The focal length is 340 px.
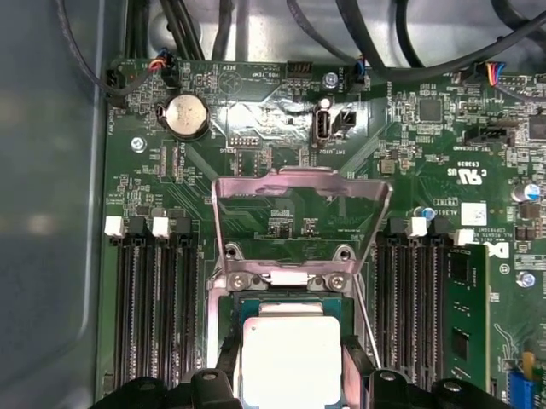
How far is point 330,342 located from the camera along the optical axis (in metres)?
0.146

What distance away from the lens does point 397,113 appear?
6.76 inches

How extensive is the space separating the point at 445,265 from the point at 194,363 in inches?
5.07

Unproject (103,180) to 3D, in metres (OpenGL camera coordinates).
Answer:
(-0.082, 0.014, -0.165)

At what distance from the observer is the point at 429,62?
186 mm

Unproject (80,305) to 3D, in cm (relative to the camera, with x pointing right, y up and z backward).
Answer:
(-8.5, -4.4, -15.0)

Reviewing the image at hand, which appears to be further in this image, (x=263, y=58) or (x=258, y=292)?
(x=263, y=58)

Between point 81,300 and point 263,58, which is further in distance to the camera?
point 263,58

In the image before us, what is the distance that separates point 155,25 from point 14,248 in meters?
0.139

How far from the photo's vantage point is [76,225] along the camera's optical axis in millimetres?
146

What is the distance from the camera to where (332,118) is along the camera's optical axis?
0.170 m

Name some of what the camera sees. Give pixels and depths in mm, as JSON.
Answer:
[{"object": "RAM stick", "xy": [465, 316], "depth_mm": 147}, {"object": "cpu", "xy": [290, 362], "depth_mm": 146}, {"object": "raised metal load plate", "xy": [299, 182], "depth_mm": 166}]

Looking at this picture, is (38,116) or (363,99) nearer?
(38,116)

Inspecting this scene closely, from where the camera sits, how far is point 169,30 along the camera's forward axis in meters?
0.184

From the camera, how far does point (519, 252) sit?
0.559 feet

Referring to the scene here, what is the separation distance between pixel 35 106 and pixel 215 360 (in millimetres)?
129

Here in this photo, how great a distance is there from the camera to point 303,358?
0.145 metres

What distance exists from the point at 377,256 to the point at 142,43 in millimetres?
169
